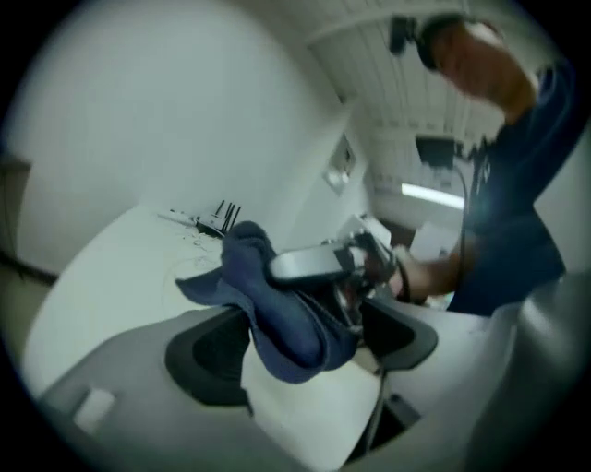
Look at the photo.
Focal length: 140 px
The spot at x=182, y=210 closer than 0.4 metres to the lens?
no
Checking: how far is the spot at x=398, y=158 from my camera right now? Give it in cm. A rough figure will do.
180
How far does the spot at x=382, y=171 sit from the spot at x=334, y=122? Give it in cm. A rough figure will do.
168
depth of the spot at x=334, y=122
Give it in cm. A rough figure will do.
118
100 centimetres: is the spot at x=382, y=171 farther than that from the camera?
yes
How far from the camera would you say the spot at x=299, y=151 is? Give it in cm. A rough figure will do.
113
